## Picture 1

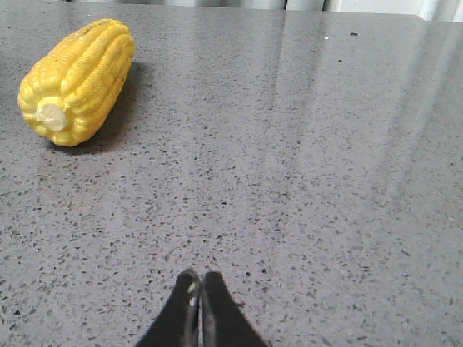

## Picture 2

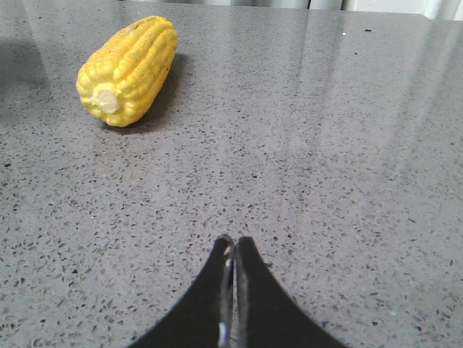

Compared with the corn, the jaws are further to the right in the image.
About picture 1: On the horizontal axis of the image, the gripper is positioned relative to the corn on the right.
